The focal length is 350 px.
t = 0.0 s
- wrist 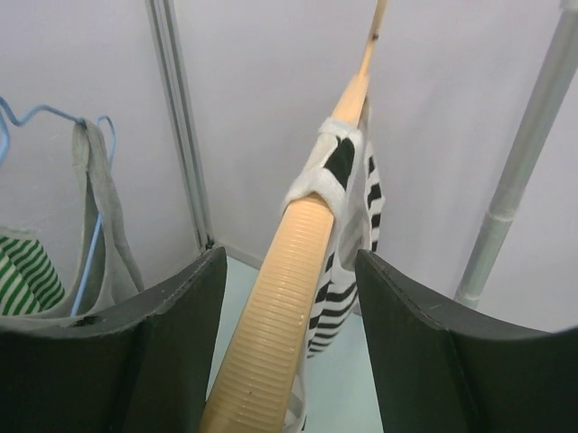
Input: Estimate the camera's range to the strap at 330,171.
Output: 16.6 centimeters
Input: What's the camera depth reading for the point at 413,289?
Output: 9.8 centimeters
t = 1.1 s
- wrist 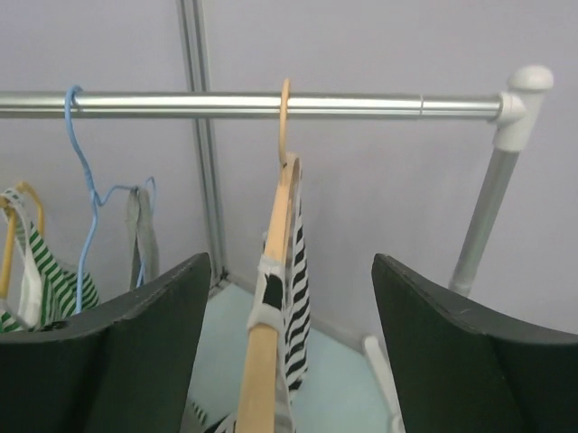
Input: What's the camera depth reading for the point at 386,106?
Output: 27.2 centimeters
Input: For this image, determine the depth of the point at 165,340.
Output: 9.9 centimeters
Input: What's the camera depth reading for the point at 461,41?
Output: 40.7 centimeters
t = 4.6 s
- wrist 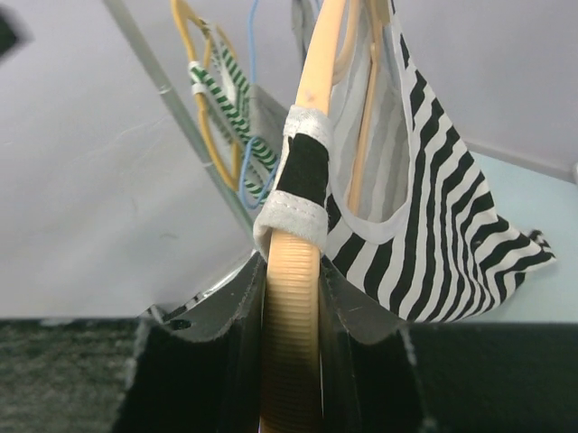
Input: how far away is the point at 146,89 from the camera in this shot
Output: 57.4 centimeters
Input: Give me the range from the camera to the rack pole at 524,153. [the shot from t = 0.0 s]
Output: 26.5 centimeters
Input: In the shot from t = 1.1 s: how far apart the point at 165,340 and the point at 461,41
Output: 45.5 centimeters
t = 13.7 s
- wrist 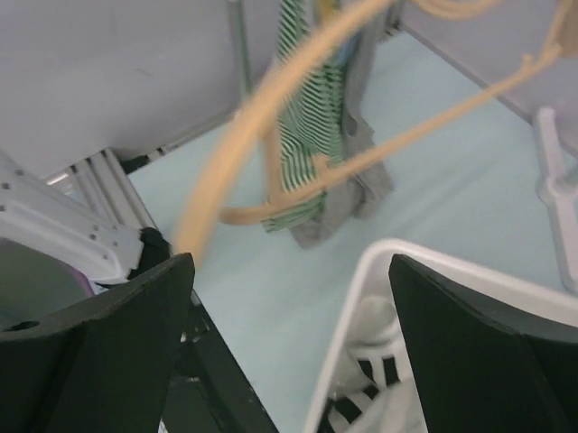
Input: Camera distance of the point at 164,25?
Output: 56.6 centimeters
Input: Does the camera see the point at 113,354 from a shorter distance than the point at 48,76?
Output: Yes
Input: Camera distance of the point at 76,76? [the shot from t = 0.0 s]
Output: 48.9 centimeters
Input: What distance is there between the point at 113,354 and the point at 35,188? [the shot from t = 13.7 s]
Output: 29.2 centimeters
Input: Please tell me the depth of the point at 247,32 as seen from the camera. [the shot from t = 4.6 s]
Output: 61.8 centimeters
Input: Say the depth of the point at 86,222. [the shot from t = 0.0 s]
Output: 32.5 centimeters
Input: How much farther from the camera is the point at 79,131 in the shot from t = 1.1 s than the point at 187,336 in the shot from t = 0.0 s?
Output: 45.6 centimeters
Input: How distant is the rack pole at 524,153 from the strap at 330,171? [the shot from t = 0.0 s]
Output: 18.9 centimeters
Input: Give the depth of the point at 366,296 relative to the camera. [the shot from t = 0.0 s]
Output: 10.1 centimeters
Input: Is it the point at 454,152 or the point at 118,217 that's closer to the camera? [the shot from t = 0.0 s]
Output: The point at 118,217
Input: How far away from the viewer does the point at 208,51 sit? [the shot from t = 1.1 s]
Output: 63.1 centimeters
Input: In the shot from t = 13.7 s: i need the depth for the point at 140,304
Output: 9.8 centimeters
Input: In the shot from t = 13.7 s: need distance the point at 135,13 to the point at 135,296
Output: 57.7 centimeters
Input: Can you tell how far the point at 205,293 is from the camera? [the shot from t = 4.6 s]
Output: 78.0 centimeters
